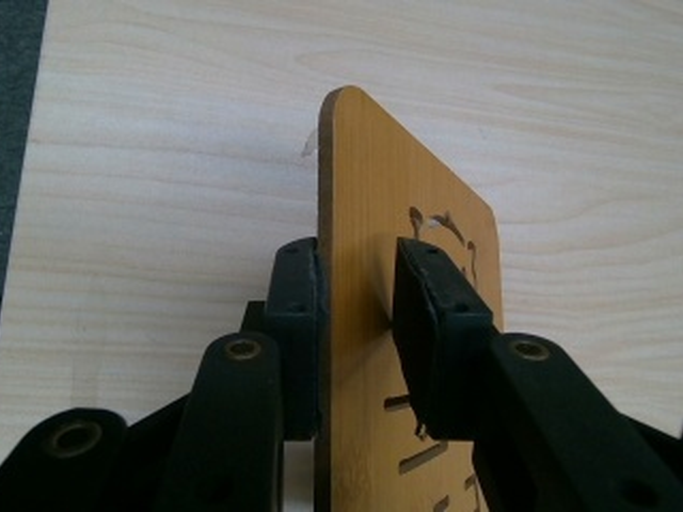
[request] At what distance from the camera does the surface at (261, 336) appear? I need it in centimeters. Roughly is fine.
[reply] Approximately 7 cm.
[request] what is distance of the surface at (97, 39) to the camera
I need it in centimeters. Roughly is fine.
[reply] Close to 19 cm.
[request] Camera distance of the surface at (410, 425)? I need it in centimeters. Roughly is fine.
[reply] That's 11 cm.
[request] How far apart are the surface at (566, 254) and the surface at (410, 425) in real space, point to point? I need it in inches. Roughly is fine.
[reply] Looks like 6 in.
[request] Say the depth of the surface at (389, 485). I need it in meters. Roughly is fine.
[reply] Looks like 0.10 m.
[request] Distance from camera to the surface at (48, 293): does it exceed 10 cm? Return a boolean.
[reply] True
